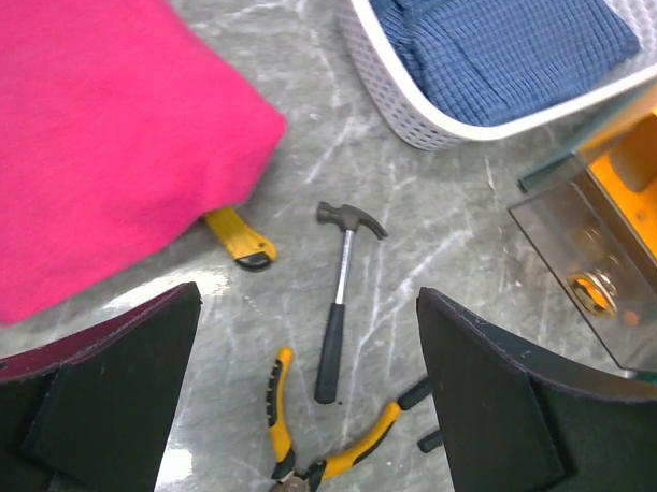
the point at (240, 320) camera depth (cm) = 34.0
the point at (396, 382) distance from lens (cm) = 36.4
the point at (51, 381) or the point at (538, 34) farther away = point at (538, 34)
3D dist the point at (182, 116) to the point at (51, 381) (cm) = 24.2
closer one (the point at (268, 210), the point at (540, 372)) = point at (540, 372)
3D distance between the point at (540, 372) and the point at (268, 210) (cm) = 30.6
